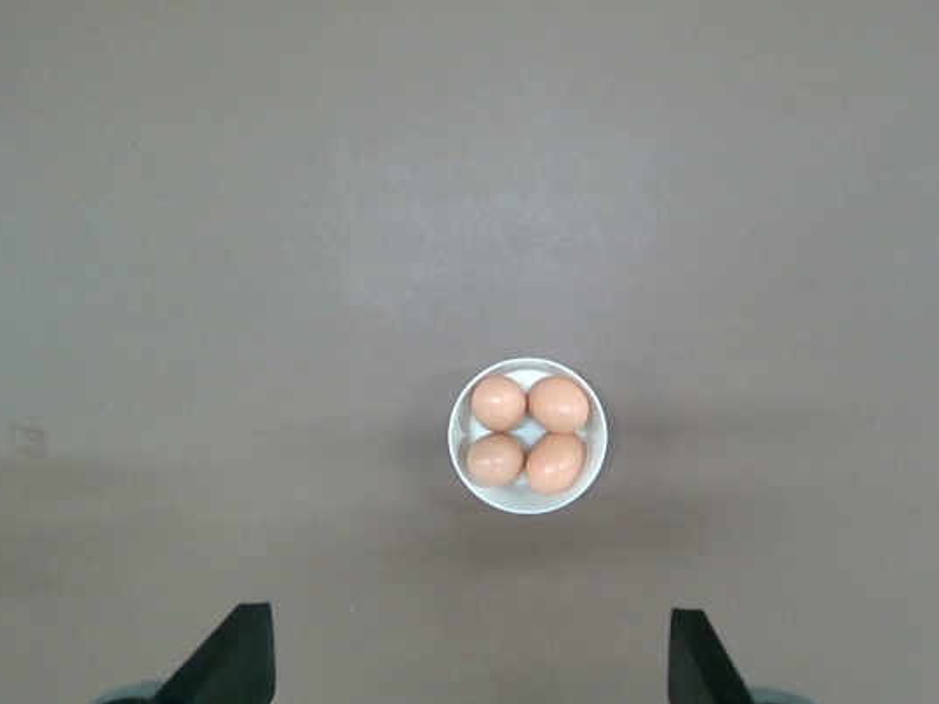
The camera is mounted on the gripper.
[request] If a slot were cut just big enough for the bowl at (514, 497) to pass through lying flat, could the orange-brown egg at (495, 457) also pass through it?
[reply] yes
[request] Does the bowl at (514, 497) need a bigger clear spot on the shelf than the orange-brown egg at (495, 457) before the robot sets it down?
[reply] yes
